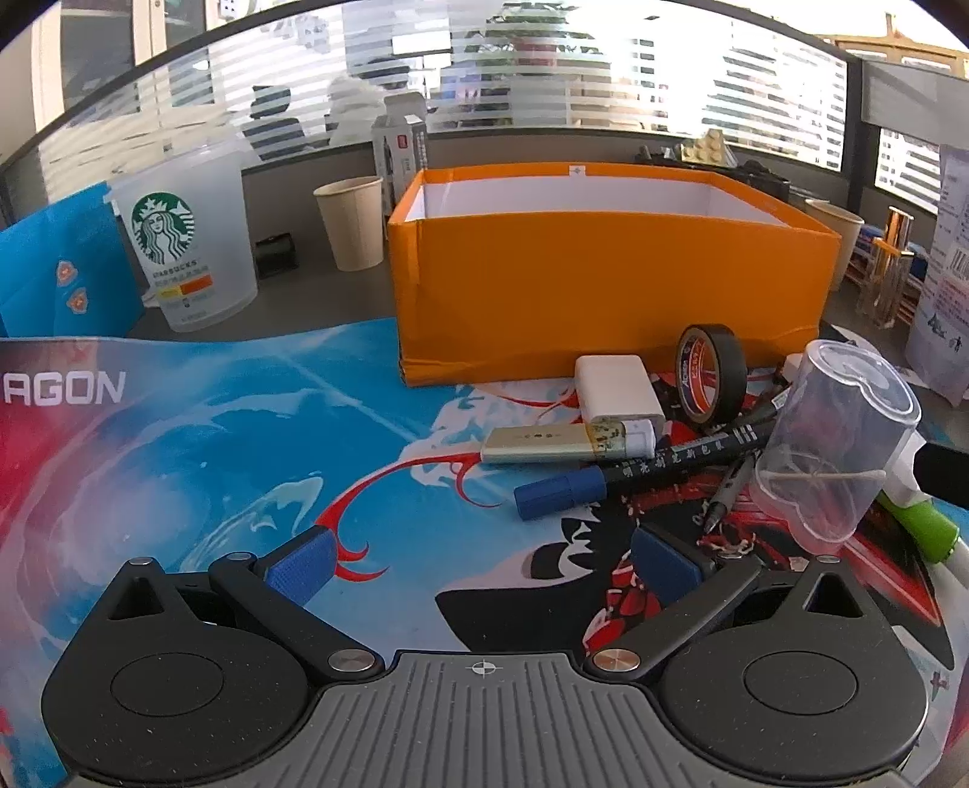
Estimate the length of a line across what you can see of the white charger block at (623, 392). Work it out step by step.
Physical size ≈ 4.2 cm
Endpoints: (576, 392), (654, 392)
Size in the image = 654 - 576 = 78 px
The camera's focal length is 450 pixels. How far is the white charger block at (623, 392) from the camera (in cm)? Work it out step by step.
Depth = focal length · physical size / size in the image = 450 · 4.2 / 78 = 24.2 cm
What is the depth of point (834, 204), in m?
0.51
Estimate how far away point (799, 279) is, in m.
0.23
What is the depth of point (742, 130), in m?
0.46
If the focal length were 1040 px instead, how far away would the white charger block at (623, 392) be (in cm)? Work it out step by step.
Depth = focal length · physical size / size in the image = 1040 · 4.2 / 78 = 56.0 cm
